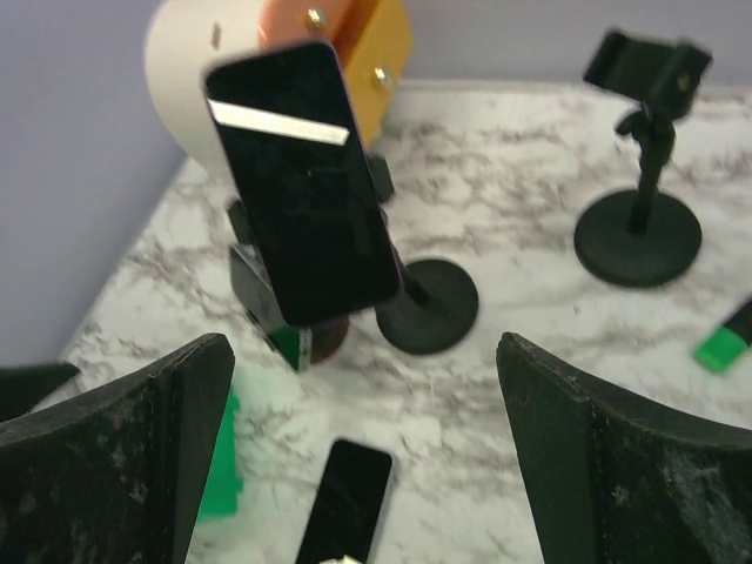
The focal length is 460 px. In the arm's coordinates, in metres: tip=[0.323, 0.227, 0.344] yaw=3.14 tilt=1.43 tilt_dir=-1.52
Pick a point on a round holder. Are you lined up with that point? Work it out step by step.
Round holder: pixel (619, 257)
Going straight down, the gripper lands at: (492, 484)
Error right in the image ≈ 0.151 m
Error up in the image ≈ 0.190 m
Image right, in the arm's axes = (cos(yaw), sin(yaw)) = (cos(3.14), sin(3.14)) = (-1.000, 0.002)
Image up, in the arm's axes = (-sin(yaw), cos(yaw)) = (-0.002, -1.000)
Move = error right * image right + error up * image up = 0.151 * (-1.000, 0.002) + 0.190 * (-0.002, -1.000) = (-0.151, -0.190) m
New position = tip + move = (0.323, 0.227) + (-0.151, -0.190) = (0.172, 0.037) m
Length of the move = sqrt((-0.151)^2 + (-0.190)^2) = 0.243 m
Lined up (within 0.02 m)? 0.243 >= 0.02, so no
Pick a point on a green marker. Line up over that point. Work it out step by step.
Green marker: pixel (724, 347)
Going straight down, the gripper lands at: (492, 484)
Error right in the image ≈ 0.207 m
Error up in the image ≈ 0.091 m
Image right, in the arm's axes = (cos(yaw), sin(yaw)) = (cos(3.14), sin(3.14)) = (-1.000, 0.002)
Image up, in the arm's axes = (-sin(yaw), cos(yaw)) = (-0.002, -1.000)
Move = error right * image right + error up * image up = 0.207 * (-1.000, 0.002) + 0.091 * (-0.002, -1.000) = (-0.207, -0.091) m
New position = tip + move = (0.323, 0.227) + (-0.207, -0.091) = (0.116, 0.136) m
Length of the move = sqrt((-0.207)^2 + (-0.091)^2) = 0.226 m
Lined up before the move (within 0.02 m)? 0.226 >= 0.02, so no
